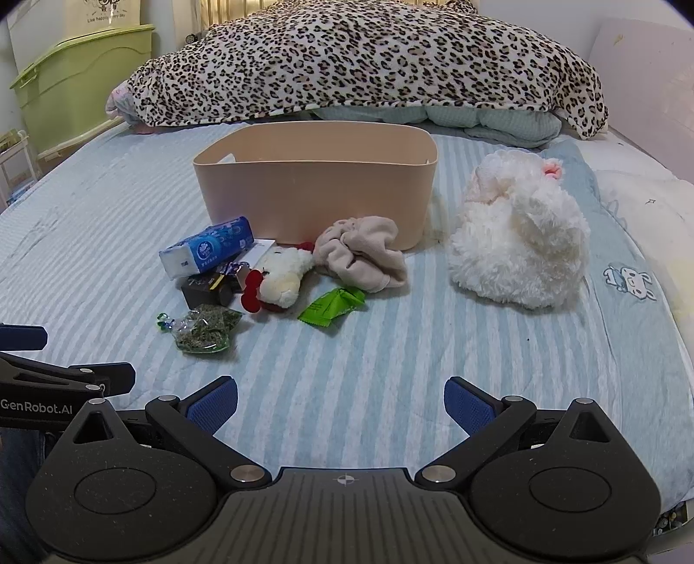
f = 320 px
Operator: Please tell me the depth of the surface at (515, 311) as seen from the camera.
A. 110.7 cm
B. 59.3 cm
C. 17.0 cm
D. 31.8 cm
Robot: D.
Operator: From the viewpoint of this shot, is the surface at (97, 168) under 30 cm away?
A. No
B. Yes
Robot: A.
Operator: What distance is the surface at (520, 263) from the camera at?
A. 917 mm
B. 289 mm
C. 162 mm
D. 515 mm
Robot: B.
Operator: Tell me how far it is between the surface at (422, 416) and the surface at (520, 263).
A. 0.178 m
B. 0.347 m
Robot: A.
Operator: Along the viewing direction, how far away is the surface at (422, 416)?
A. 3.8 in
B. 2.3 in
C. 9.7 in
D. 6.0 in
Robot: C.
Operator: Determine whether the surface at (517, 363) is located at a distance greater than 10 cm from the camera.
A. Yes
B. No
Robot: A.
